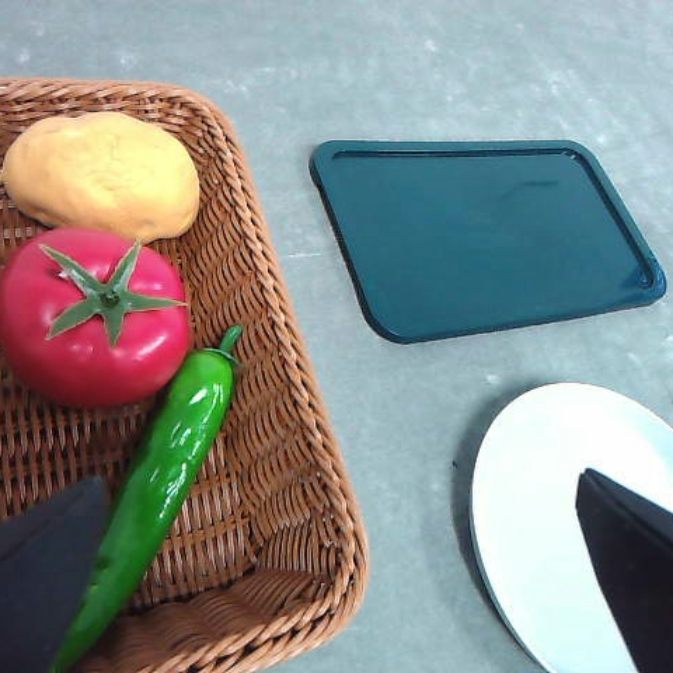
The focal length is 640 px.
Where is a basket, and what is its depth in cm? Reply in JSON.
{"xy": [257, 575], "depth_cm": 30.1}
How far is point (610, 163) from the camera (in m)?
0.595
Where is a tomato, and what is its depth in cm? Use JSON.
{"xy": [58, 316], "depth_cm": 26.4}
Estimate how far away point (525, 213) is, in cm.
51.2
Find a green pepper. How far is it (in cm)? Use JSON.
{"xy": [175, 442], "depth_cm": 29.1}
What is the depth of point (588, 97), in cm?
63.9
